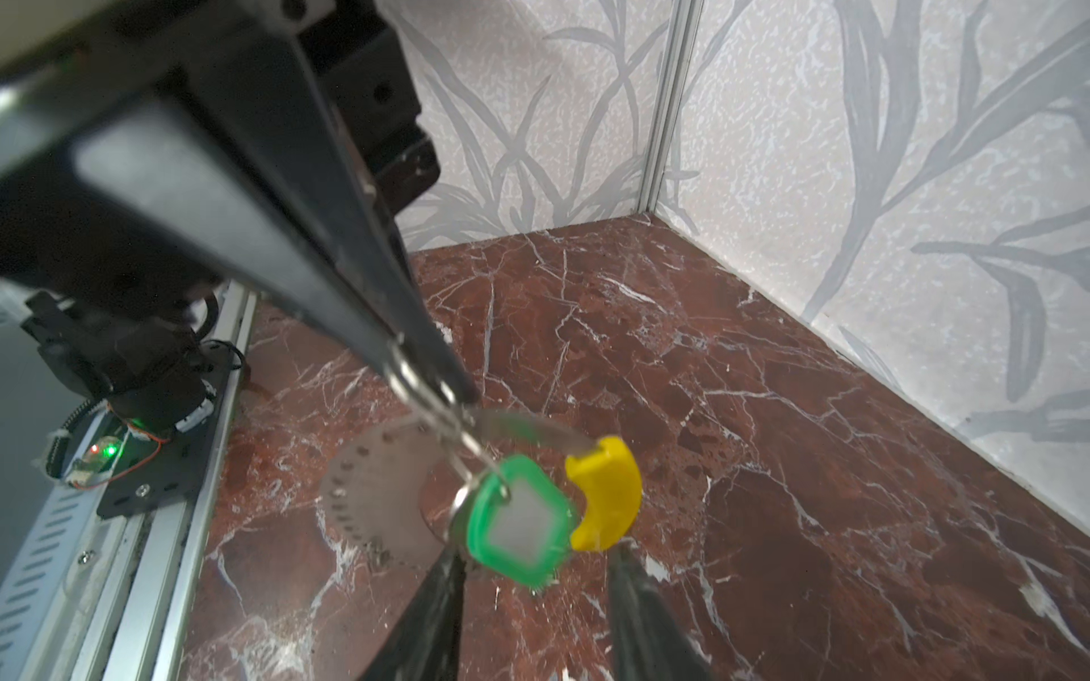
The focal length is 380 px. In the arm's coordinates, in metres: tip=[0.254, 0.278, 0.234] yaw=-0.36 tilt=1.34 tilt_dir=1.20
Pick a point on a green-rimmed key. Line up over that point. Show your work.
Green-rimmed key: pixel (522, 524)
Going straight down, the gripper lands at: (526, 562)
Error right in the picture ≈ -0.002 m
Error up in the picture ≈ 0.002 m
Picture right, in the arm's axes = (cos(yaw), sin(yaw)) = (cos(-0.36), sin(-0.36)) = (0.936, -0.352)
Picture up, in the arm's axes = (-sin(yaw), cos(yaw)) = (0.352, 0.936)
Move = error right × picture right + error up × picture up = -0.002 × (0.936, -0.352) + 0.002 × (0.352, 0.936) = (-0.001, 0.003) m
New position = tip + move = (0.254, 0.278) + (-0.001, 0.003) = (0.253, 0.281) m
Distance to move = √((-0.001)² + 0.003²) = 0.003 m
Lined up already (within 0.02 m)? 0.003 < 0.02, so yes
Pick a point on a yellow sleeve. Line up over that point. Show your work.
Yellow sleeve: pixel (611, 496)
Going straight down, the gripper lands at: (526, 562)
Error right in the picture ≈ 0.023 m
Error up in the picture ≈ 0.015 m
Picture right, in the arm's axes = (cos(yaw), sin(yaw)) = (cos(-0.36), sin(-0.36)) = (0.936, -0.352)
Picture up, in the arm's axes = (-sin(yaw), cos(yaw)) = (0.352, 0.936)
Move = error right × picture right + error up × picture up = 0.023 × (0.936, -0.352) + 0.015 × (0.352, 0.936) = (0.027, 0.006) m
New position = tip + move = (0.254, 0.278) + (0.027, 0.006) = (0.281, 0.284) m
Distance to move = √(0.027² + 0.006²) = 0.028 m
Lined up already (within 0.02 m)? 0.028 ≥ 0.02, so no
